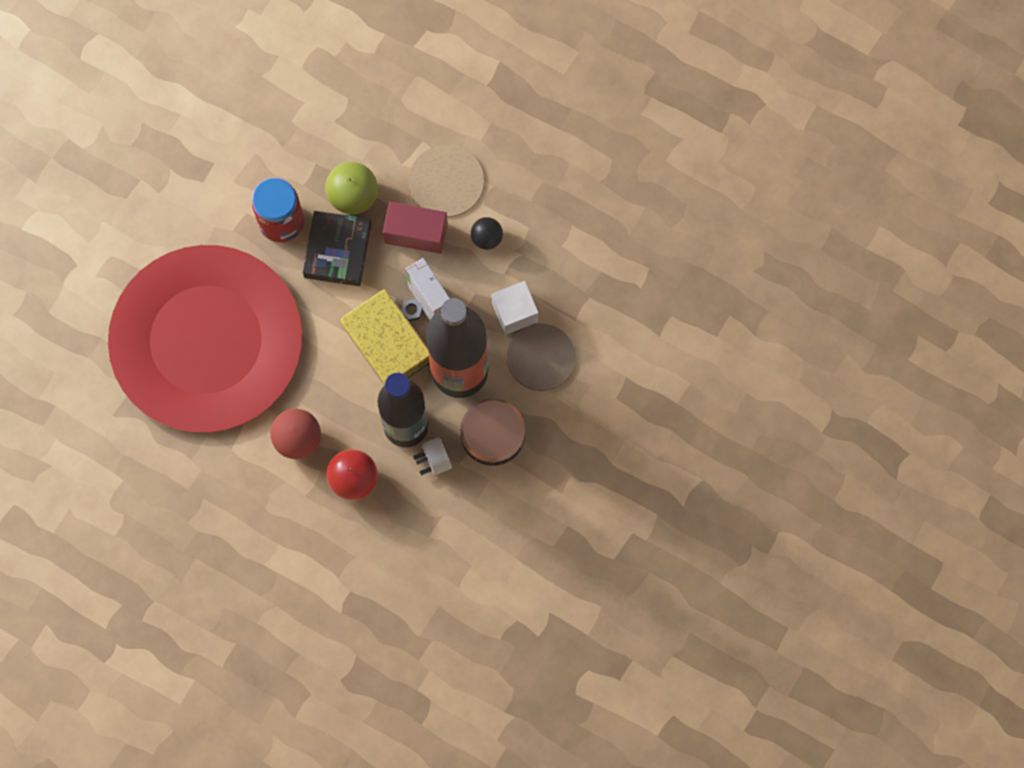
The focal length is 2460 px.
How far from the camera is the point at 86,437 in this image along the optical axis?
10.663 ft

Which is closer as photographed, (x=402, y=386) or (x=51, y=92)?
(x=402, y=386)

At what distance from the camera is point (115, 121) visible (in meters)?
3.35

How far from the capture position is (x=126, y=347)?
3.27 meters

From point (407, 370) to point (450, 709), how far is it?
1.466 ft

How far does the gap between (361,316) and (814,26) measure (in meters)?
0.75

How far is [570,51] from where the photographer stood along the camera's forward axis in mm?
3376

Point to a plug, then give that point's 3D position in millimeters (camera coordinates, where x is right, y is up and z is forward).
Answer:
(433, 457), at (-102, -96, 3198)

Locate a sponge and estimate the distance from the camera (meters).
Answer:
(386, 337), 3.245 meters

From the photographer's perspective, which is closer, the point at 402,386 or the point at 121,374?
the point at 402,386

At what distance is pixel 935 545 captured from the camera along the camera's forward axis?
3210 millimetres

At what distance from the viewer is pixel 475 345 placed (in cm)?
306.8

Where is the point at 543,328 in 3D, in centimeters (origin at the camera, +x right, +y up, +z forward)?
(4.2, 7.4, 327.8)

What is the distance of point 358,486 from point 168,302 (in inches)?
14.71

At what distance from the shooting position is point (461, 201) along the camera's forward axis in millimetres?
3321

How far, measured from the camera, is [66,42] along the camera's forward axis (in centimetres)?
338.3

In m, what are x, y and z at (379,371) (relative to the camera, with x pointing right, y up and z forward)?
(-0.174, 0.016, 3.234)

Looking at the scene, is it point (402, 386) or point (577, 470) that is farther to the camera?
point (577, 470)

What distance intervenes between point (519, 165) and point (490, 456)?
0.41m
